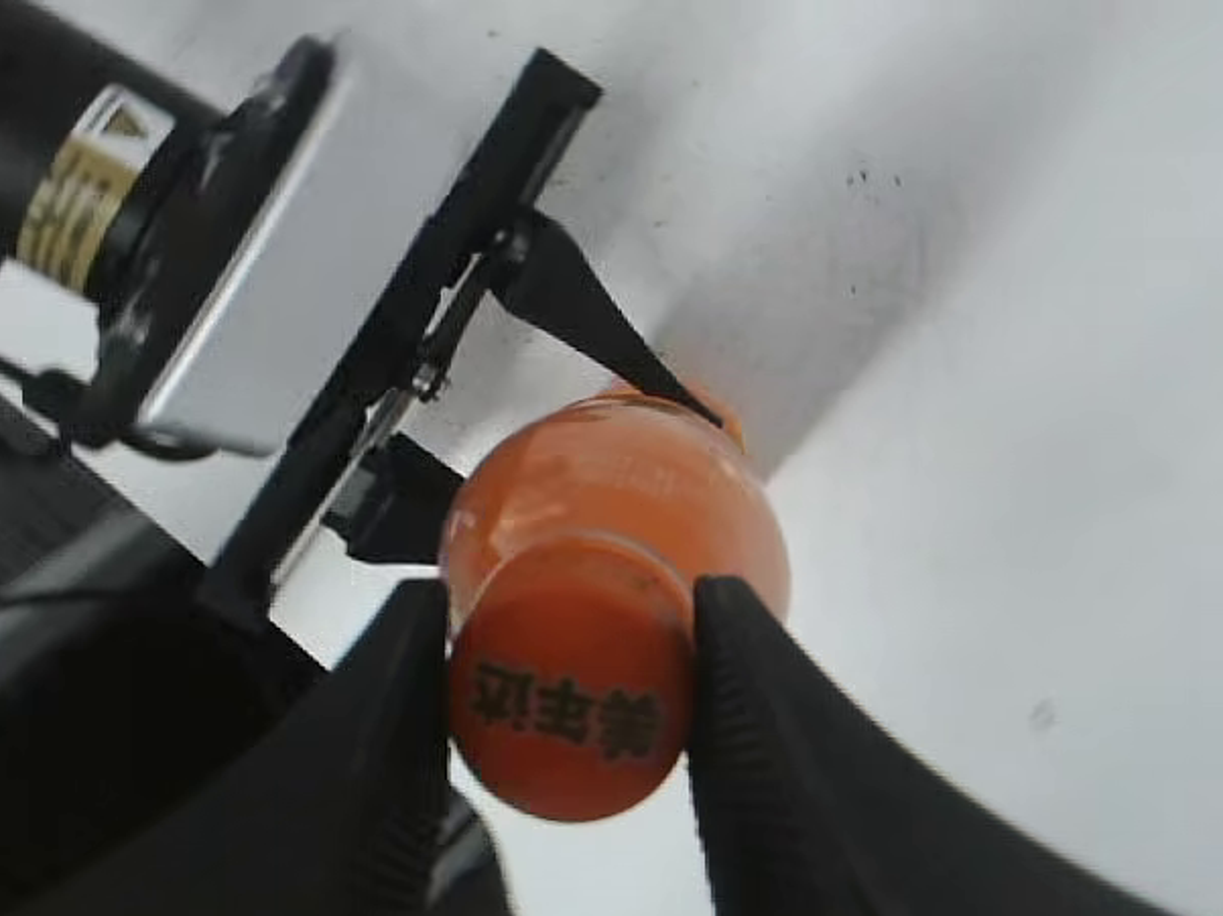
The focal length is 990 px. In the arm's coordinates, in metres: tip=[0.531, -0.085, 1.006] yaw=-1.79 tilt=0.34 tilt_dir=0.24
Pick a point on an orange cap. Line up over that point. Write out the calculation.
Orange cap: pixel (569, 699)
Where the gripper would land: (574, 659)
Gap right in the picture: about 0.000 m
Gap up in the picture: about -0.002 m
Picture right, in the arm's axes = (cos(yaw), sin(yaw)) = (cos(-1.79), sin(-1.79)) = (-0.217, -0.976)
Picture up, in the arm's axes = (-sin(yaw), cos(yaw)) = (0.976, -0.217)
Move = gap right * picture right + gap up * picture up = 0.000 * (-0.217, -0.976) + (-0.002) * (0.976, -0.217) = (-0.002, 0.000) m
New position = tip + move = (0.531, -0.085) + (-0.002, 0.000) = (0.529, -0.085) m
Distance to move = sqrt((-0.002)^2 + 0.000^2) = 0.002 m
Lined up to begin with (within 0.02 m)? 0.002 < 0.02, so yes
